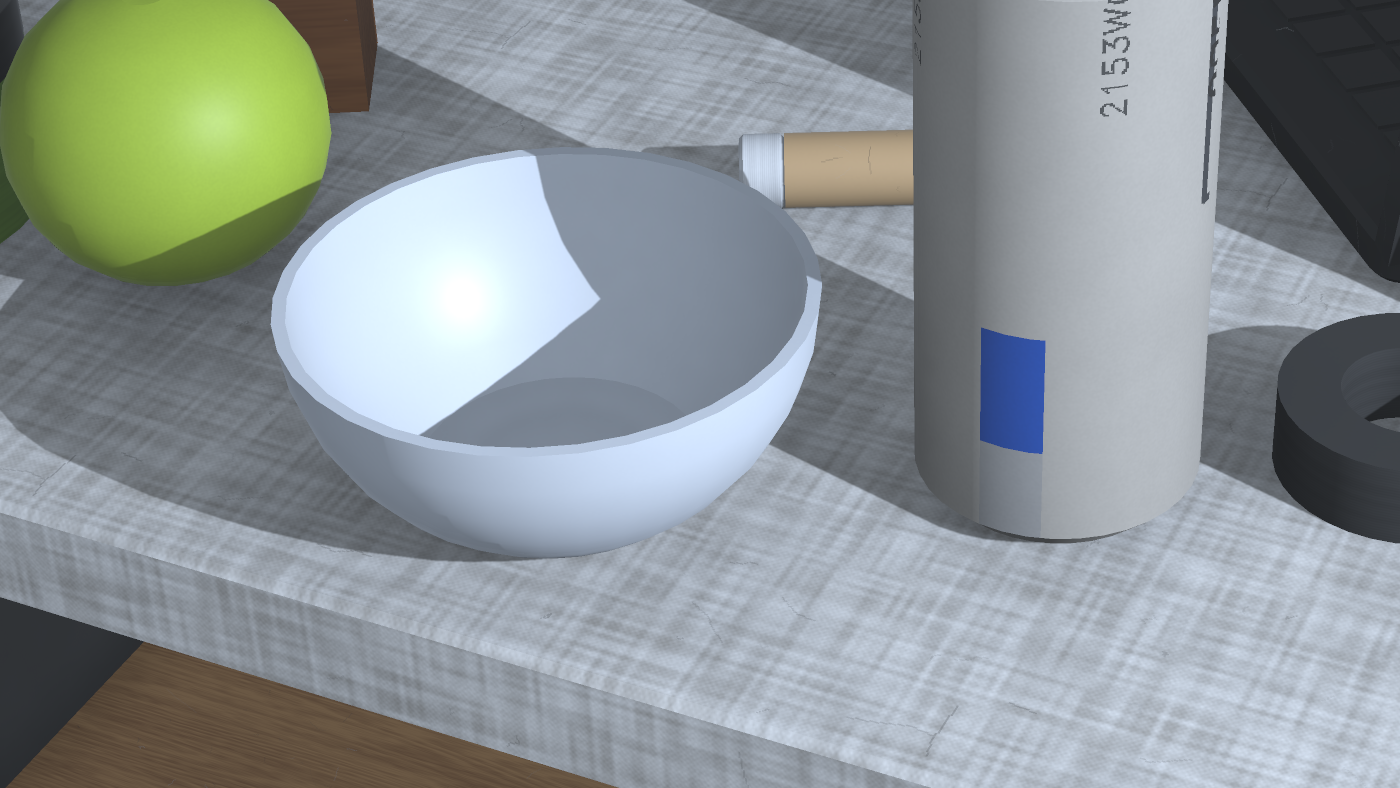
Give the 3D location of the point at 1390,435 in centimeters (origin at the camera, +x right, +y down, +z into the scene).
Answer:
(14.6, 0.9, 66.8)

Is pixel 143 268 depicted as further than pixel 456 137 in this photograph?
No

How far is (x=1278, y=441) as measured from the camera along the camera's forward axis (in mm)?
685

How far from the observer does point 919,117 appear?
0.632m

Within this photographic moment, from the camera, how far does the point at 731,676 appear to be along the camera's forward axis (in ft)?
2.111

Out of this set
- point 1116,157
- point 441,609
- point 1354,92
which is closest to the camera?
point 1116,157

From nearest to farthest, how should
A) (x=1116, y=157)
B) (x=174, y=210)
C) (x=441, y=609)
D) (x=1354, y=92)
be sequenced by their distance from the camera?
(x=1116, y=157) < (x=441, y=609) < (x=174, y=210) < (x=1354, y=92)

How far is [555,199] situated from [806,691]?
0.143 meters

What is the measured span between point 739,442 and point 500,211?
10.5 centimetres

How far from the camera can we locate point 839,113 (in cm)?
82.1

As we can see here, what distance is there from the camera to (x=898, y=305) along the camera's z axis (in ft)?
2.457

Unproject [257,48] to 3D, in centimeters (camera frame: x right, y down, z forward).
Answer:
(-10.3, -8.0, 73.6)

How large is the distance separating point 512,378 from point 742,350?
0.055 meters

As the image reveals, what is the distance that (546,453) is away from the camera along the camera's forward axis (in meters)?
0.623

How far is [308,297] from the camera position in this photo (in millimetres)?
686

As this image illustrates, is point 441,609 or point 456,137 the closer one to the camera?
point 441,609

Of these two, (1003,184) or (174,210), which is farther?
(174,210)

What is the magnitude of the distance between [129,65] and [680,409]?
149mm

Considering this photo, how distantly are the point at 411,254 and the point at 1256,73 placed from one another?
0.232 m

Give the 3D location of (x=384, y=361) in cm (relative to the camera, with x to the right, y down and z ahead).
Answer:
(-7.0, -0.7, 70.6)

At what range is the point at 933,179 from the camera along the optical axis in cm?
63.3

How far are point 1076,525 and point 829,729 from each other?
7.4cm

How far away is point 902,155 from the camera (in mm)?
772
